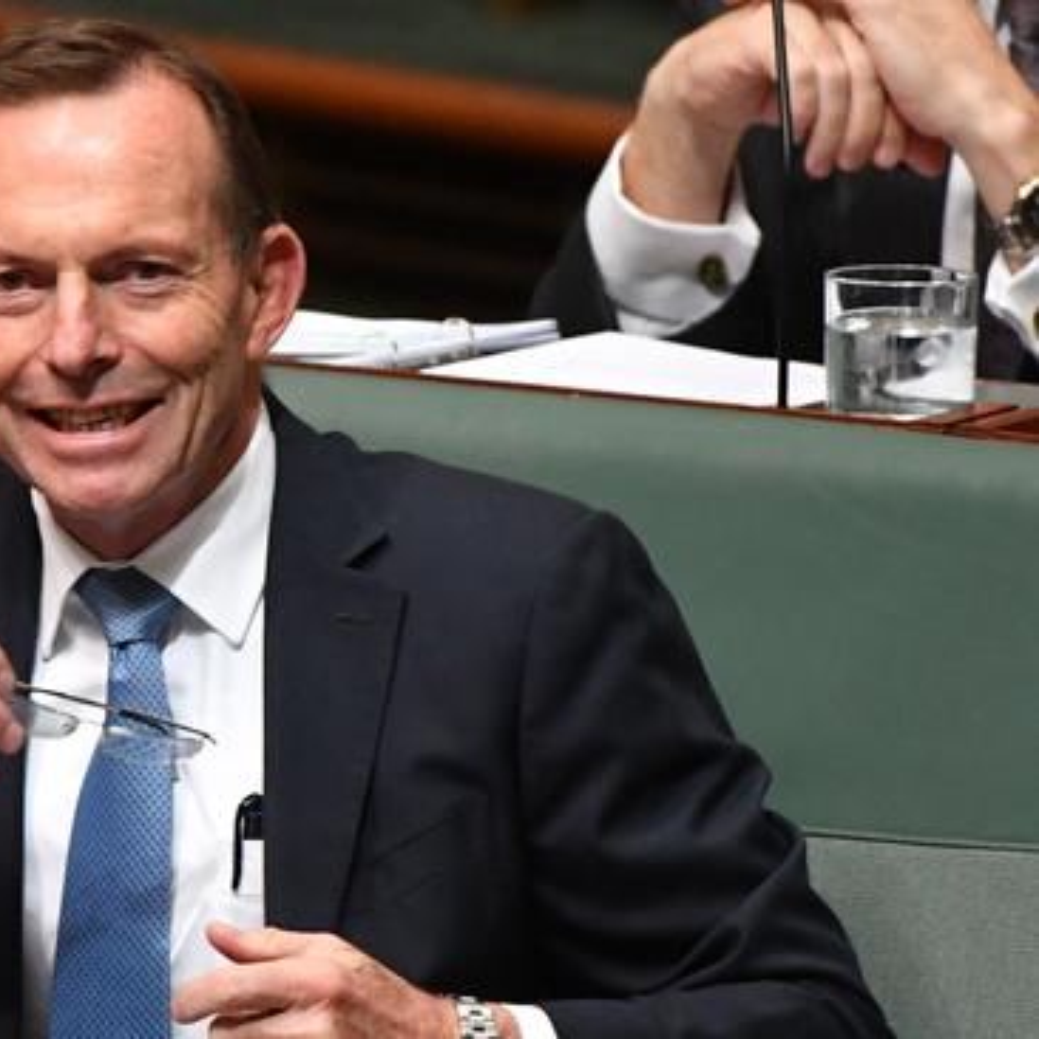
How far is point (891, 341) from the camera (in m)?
8.954
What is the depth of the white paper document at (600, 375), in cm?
906.3
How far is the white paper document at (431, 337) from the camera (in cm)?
909.2
